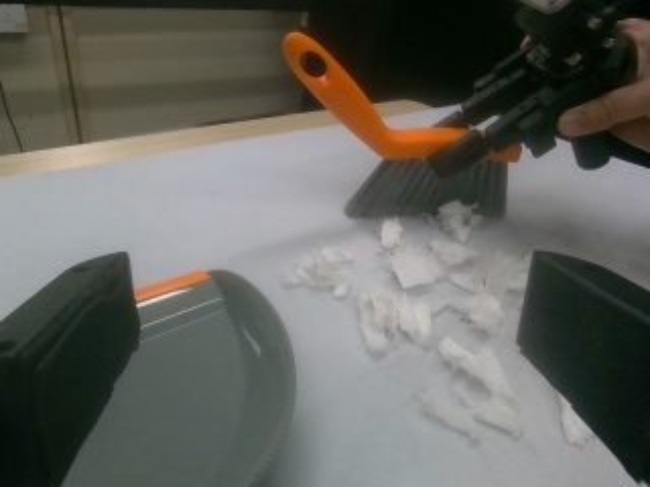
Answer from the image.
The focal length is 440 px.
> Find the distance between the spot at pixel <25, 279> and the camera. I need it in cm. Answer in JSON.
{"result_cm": 24.7}
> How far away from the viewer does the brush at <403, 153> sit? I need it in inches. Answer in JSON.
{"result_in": 13.0}
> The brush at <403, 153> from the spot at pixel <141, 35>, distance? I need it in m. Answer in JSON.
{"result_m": 1.315}
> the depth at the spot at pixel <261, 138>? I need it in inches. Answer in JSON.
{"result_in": 18.9}
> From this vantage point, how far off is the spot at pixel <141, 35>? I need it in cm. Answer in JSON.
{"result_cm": 132.5}
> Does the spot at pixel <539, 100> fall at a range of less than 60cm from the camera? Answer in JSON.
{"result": true}
